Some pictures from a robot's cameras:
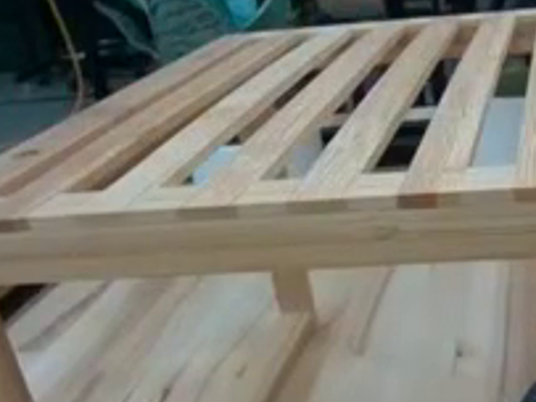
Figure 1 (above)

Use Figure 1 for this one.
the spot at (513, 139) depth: 24.1 cm
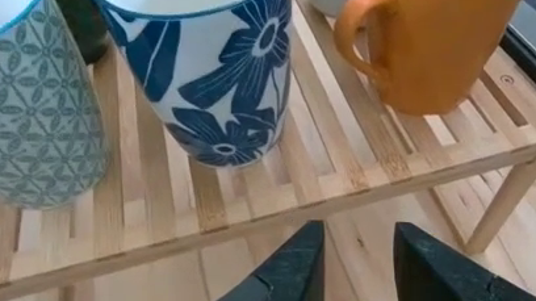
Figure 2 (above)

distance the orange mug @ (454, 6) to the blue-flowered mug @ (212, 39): 11.8 cm
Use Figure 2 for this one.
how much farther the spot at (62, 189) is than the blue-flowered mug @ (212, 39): 6.7 cm
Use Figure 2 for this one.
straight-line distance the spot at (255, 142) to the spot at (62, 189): 10.7 cm
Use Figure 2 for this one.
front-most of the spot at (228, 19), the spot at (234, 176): The spot at (228, 19)
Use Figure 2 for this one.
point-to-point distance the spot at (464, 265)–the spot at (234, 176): 19.0 cm
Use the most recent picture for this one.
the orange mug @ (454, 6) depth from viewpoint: 20.0 cm
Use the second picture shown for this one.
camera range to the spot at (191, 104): 20.5 cm
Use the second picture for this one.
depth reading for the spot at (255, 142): 24.0 cm
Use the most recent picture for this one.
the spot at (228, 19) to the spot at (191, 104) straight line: 5.0 cm
